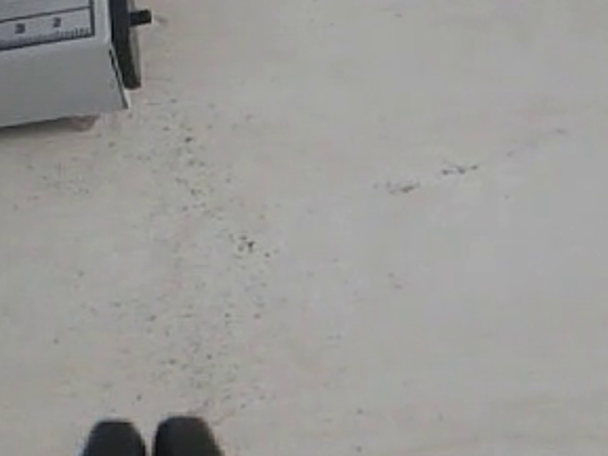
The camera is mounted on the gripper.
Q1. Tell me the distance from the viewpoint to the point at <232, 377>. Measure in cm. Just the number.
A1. 26.1

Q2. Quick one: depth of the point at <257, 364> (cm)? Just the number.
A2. 26.3

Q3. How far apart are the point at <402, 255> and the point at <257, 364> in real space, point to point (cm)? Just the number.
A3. 4.8

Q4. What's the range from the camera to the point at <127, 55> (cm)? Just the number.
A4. 27.6

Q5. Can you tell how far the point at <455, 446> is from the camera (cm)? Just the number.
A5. 25.2

